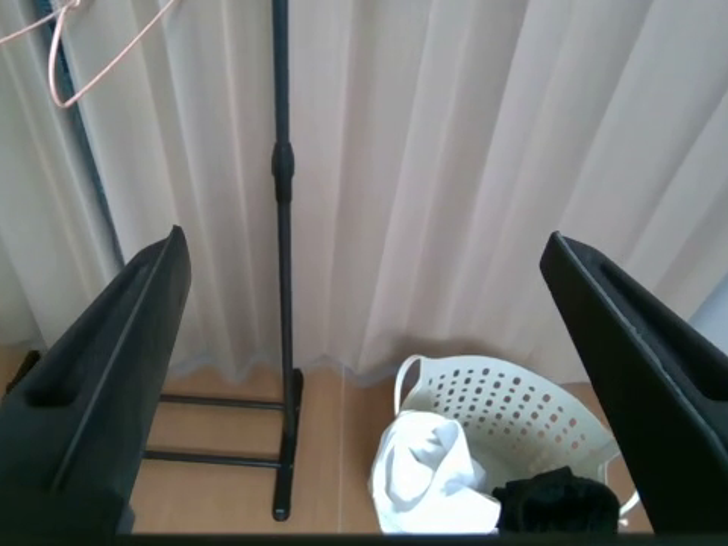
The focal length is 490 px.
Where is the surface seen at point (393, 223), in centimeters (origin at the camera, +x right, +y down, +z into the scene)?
(6.3, -10.4, 104.7)

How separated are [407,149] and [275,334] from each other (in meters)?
0.677

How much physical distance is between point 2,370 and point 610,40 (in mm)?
1645

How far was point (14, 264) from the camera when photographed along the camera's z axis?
3.524 ft

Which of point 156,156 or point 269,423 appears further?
point 269,423

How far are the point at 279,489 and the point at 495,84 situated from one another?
992 mm

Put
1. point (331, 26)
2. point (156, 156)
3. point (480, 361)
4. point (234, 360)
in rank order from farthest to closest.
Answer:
1. point (234, 360)
2. point (480, 361)
3. point (156, 156)
4. point (331, 26)

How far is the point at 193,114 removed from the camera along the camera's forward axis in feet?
2.828

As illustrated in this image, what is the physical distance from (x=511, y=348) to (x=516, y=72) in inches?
32.05

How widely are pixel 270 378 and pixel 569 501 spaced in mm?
832

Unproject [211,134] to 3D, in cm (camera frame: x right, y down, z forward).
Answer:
(-28.7, -26.3, 91.4)

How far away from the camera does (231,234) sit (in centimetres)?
109.3

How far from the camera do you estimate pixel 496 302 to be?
126.4 cm

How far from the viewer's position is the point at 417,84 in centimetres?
83.0

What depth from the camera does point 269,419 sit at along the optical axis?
1.320 metres

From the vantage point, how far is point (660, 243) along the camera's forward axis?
1121 millimetres

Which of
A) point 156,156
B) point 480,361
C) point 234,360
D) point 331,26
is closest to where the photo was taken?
point 331,26

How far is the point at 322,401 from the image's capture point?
4.536ft

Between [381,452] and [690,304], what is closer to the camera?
[381,452]

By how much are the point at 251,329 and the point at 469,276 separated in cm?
60.6

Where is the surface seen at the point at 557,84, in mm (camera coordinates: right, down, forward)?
(326, -319, 849)

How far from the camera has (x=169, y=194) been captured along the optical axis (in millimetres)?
1032

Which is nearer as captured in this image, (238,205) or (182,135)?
(182,135)
